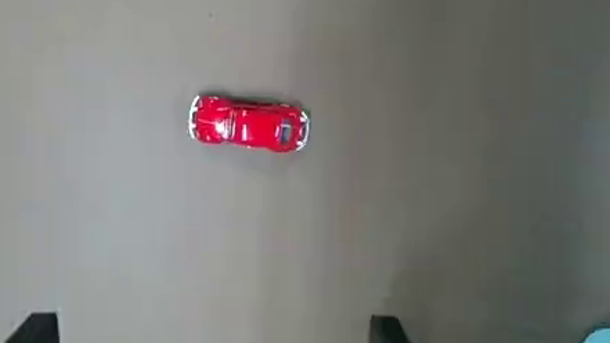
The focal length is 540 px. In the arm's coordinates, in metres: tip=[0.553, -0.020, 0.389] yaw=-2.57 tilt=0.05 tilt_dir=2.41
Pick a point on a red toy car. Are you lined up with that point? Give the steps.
Red toy car: at (275, 127)
Where the gripper would land: (238, 138)
Gap right in the image ≈ 0.035 m
Gap up in the image ≈ 0.011 m
Image right, in the arm's axes = (cos(yaw), sin(yaw)) = (cos(-2.57), sin(-2.57)) = (-0.841, -0.541)
Image up, in the arm's axes = (-sin(yaw), cos(yaw)) = (0.541, -0.841)
Move = gap right × image right + gap up × image up = 0.035 × (-0.841, -0.541) + 0.011 × (0.541, -0.841) = (-0.023, -0.028) m
New position = tip + move = (0.553, -0.020) + (-0.023, -0.028) = (0.530, -0.048) m
Length of the move = √((-0.023)² + (-0.028)²) = 0.036 m
Lined up (within 0.02 m)? 0.036 ≥ 0.02, so no
